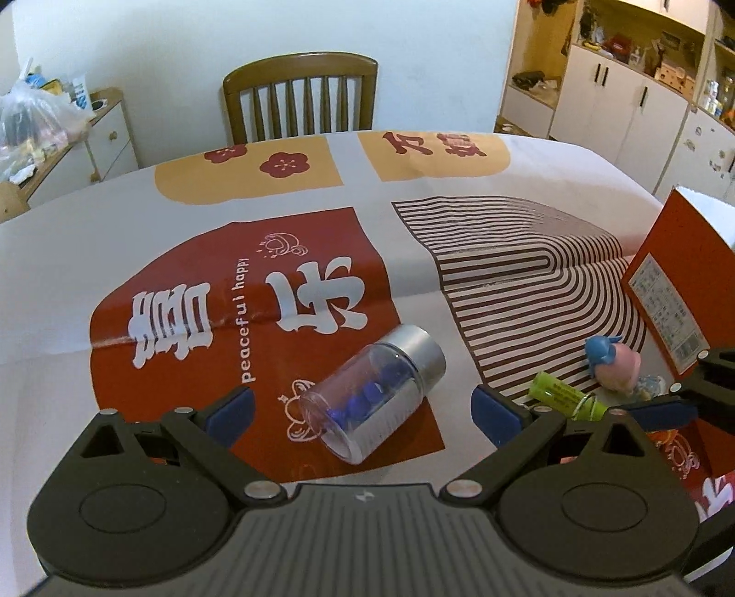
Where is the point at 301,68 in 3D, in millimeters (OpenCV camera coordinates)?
(-179, -679, 803)

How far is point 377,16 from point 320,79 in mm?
273

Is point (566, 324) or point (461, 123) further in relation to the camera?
point (461, 123)

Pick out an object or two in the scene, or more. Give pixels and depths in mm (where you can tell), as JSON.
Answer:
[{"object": "red box", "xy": [675, 285]}, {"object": "wooden chair", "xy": [302, 93], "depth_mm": 891}, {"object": "clear jar", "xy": [374, 397]}]

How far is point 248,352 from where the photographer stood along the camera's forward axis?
19.5 centimetres

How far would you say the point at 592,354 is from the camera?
18.7cm

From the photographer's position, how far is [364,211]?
300 mm

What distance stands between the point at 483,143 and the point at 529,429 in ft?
1.458

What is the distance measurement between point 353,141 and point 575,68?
7.874ft

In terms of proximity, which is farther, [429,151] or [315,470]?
[429,151]

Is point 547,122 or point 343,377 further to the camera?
point 547,122

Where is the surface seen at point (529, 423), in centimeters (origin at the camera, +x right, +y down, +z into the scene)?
(5.2, 3.7, 9.5)

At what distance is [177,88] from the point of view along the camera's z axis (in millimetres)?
742

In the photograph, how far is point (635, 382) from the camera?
0.167 meters

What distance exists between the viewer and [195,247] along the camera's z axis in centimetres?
25.9

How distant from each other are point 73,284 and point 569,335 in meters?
0.409

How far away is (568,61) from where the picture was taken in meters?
1.643

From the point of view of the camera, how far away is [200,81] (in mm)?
754
